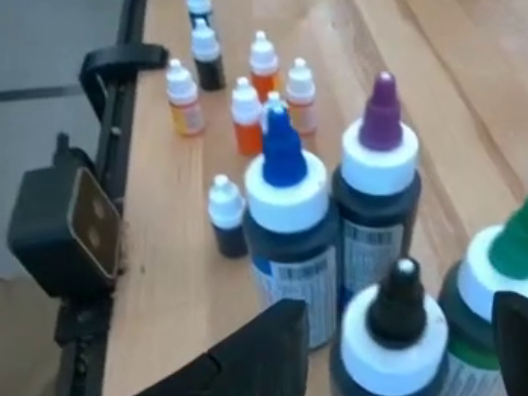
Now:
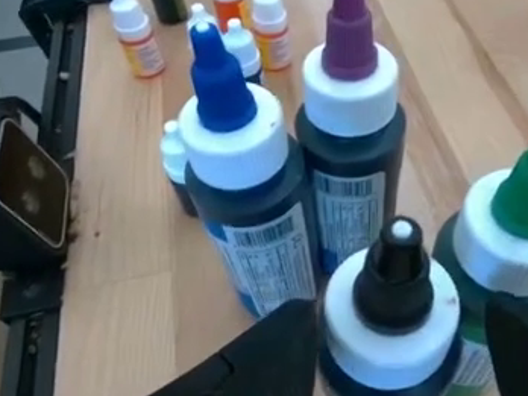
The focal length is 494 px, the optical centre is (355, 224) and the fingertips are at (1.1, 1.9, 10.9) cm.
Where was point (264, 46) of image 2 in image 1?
[295, 114]
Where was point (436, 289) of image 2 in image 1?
[428, 310]
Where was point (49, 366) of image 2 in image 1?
[97, 383]
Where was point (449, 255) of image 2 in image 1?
[455, 295]
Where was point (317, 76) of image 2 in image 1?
[354, 147]
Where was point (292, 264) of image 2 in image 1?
[321, 298]
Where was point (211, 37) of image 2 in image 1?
[283, 117]
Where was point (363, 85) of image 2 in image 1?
[391, 156]
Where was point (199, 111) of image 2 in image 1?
[264, 170]
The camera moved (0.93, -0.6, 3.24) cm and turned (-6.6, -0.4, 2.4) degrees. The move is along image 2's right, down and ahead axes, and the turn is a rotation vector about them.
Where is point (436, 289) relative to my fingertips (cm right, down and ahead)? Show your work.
Same point in image 1: (428, 310)
Lens distortion: small
With the camera's turn undone = (428, 310) rotated by (6.6, 0.4, -2.4) degrees = (433, 249)
Disparity in y = 249 − 289 = -40 px
Pixels from centre = 249 − 224 = 25 px
Depth = (focal length × move down − pixels from centre × move ahead) / disparity = (494 × (-0.6) − 25 × 3.24) / (-40) = (-296.4 − 81) / (-40) = -377.4 / (-40) = 9.4 cm
Right of the camera = (x − centre x) × depth / focal length = (436 − 355) × 9.4 / 494 = 1.5 cm
Down from the camera = (y − centre y) × depth / focal length = (289 − 224) × 9.4 / 494 = 1.2 cm
From the fingertips = (right, down, depth) − fingertips = (1.5, 1.2, 9.4) − (1.1, 1.9, 10.9) = (0.4, -0.7, -1.5) cm
Between the fingers? maybe
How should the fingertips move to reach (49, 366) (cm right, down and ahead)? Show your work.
Same point in image 1: (97, 383)
Lens distortion: small
With the camera's turn undone = (97, 383) rotated by (6.6, 0.4, -2.4) degrees = (115, 332)
Disparity in x = 115 − 49 = 66 px
Pixels from centre = 115 − 355 = -240 px
Depth = (focal length × move right − pixels from centre × move ahead) / disparity = (494 × 0.93 − (-240) × 3.24) / 66 = (459.42 − (-777.6)) / 66 = 1237.02 / 66 = 18.7 cm
Right of the camera ≈ -11.7 cm
Down from the camera ≈ 5.5 cm
From the fingertips = (right, down, depth) − fingertips = (-11.7, 5.5, 18.7) − (1.1, 1.9, 10.9) = (-12.8, 3.6, 7.8) cm
Between the fingers? no
